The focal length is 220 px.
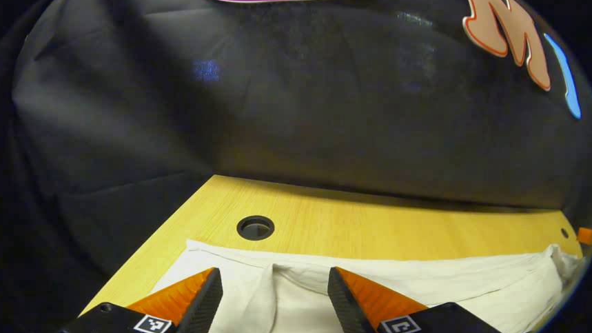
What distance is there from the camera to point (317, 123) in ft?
0.93

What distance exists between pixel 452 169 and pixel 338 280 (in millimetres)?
305

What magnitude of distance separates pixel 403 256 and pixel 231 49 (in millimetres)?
378

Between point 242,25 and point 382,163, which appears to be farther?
point 382,163

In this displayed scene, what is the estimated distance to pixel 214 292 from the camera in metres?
0.11

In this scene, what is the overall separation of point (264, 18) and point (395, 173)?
305 millimetres

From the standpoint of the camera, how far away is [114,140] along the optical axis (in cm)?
29.5

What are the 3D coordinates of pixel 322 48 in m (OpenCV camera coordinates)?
(0.034, -0.154, 0.220)

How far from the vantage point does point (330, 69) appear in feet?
0.77

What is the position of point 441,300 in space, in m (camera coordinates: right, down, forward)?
(0.179, 0.174, 0.170)

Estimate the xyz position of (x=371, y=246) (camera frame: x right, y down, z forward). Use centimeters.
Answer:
(10.4, 12.1, 27.0)

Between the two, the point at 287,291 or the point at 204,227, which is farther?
the point at 204,227

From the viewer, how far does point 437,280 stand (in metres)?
0.20

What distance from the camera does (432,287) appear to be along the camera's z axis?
193 millimetres

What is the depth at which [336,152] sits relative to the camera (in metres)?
0.31

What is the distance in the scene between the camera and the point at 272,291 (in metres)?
0.19

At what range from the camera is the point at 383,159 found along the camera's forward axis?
30.6 centimetres

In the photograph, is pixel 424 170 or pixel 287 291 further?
pixel 424 170

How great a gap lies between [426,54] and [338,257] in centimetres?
30.3

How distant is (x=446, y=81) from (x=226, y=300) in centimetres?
38.4

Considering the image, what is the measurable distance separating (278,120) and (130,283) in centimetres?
30.3
